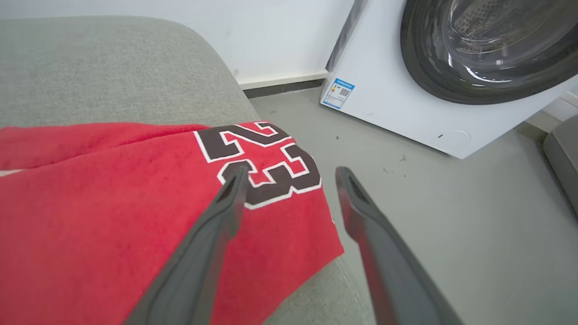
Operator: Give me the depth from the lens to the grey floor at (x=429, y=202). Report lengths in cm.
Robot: Roughly 74 centimeters from the viewpoint.
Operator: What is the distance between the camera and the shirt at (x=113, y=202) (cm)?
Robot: It's roughly 12 centimeters from the lens.
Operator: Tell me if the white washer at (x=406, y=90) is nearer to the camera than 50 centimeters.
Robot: no
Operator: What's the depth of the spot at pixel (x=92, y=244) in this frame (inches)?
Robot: That's 4 inches.
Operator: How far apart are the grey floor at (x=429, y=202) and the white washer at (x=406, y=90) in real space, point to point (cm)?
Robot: Around 39 centimeters.
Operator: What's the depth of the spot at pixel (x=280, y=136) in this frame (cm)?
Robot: About 19 centimeters from the camera.
